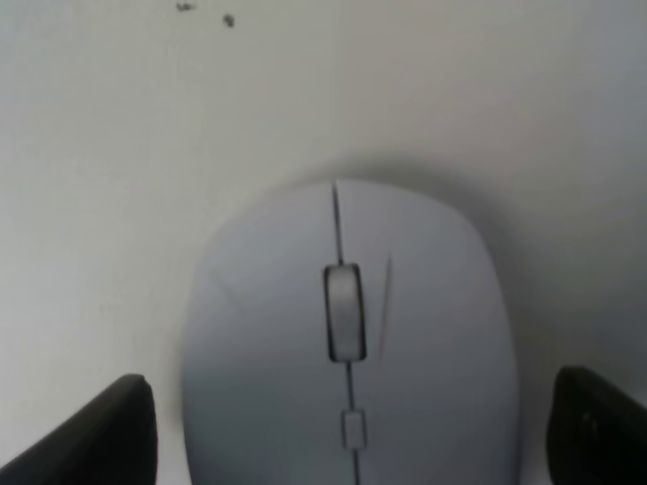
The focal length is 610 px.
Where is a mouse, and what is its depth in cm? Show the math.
Pixel: (349, 349)
Opposite edges: (185, 331), (510, 331)
Size in pixels = 510 - 185 = 325 px
Real size ~ 5.8 cm
Depth = focal length * real size / size in pixels = 610 * 5.8 / 325 = 10.9 cm
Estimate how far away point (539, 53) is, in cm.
12.1
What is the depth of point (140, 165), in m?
0.124
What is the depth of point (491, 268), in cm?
11.1
